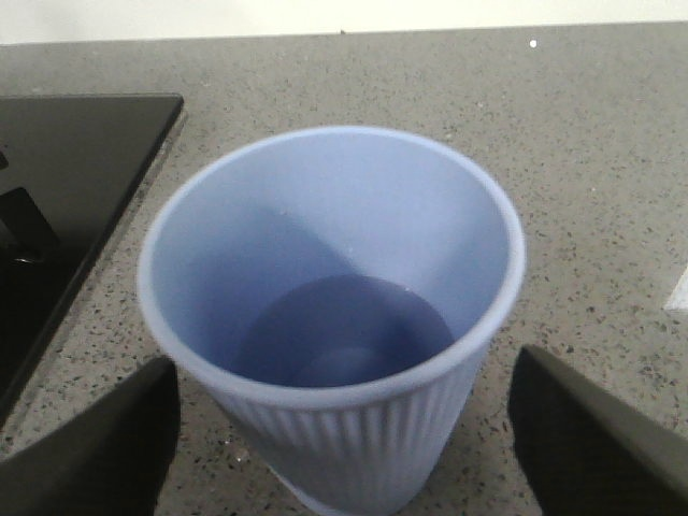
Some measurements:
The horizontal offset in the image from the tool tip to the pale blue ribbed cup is 0.004 m to the left.
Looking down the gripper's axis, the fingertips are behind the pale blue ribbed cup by 0.061 m.
